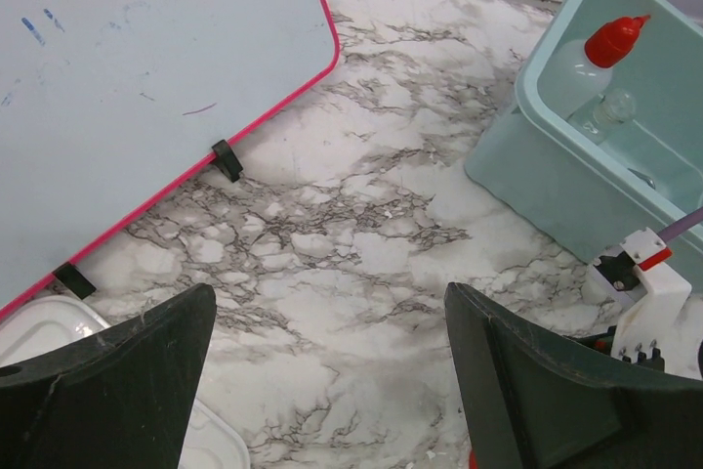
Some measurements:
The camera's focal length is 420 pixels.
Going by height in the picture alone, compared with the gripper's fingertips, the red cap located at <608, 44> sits higher.
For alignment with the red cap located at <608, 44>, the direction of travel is right.
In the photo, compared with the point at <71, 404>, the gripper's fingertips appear higher.
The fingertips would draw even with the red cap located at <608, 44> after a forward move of 28.8 cm.
